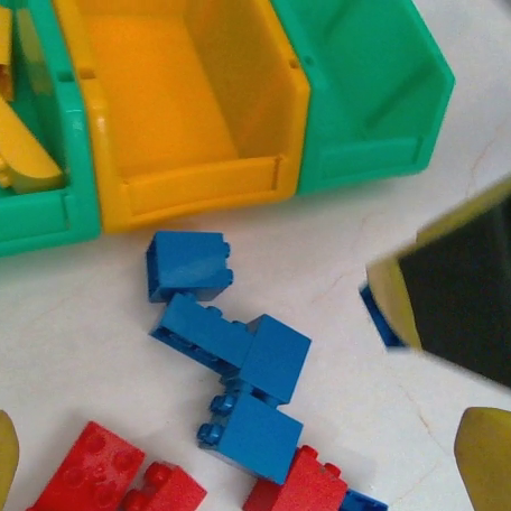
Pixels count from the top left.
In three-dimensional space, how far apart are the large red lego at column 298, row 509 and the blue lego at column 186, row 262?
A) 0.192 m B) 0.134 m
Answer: B)
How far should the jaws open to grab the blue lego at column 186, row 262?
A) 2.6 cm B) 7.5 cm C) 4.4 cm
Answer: C)
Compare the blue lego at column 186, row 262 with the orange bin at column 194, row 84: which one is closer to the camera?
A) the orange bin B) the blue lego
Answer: B)
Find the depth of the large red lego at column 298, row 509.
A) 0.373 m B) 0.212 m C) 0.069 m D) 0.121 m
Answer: B)
